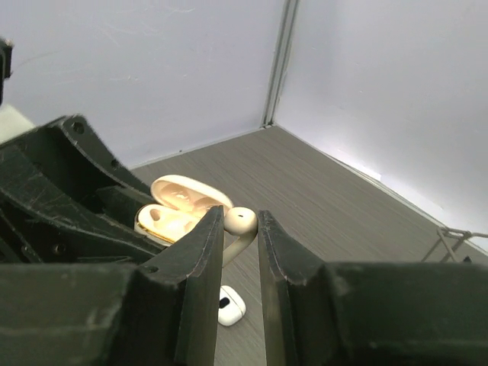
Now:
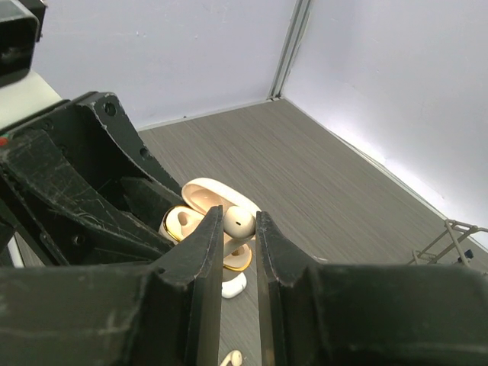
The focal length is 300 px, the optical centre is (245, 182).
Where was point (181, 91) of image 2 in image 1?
[175, 127]
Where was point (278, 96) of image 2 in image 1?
[270, 124]
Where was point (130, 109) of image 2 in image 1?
[127, 147]
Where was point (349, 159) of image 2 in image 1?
[344, 178]
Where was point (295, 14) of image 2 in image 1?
[278, 46]
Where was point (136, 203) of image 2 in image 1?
moved
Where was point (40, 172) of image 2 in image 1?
moved
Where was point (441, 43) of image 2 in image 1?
[416, 60]
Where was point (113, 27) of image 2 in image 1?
[106, 73]
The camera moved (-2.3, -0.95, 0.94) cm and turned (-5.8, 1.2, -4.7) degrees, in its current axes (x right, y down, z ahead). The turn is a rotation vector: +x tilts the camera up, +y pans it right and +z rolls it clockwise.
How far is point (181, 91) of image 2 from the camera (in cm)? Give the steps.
In image 1: (175, 127)
Lens distortion: small
Without the rotation = (175, 127) rotated by (5.8, -1.2, 4.7) degrees = (173, 89)
Disparity in x = 173 - 181 = -8 px, too small to triangulate
Depth ≈ 72.5 cm
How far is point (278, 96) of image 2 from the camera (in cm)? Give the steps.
In image 1: (270, 124)
Lens distortion: small
Without the rotation = (270, 124) rotated by (5.8, -1.2, 4.7) degrees = (270, 94)
Disparity in x = 270 - 278 = -8 px, too small to triangulate
Depth ≈ 95.3 cm
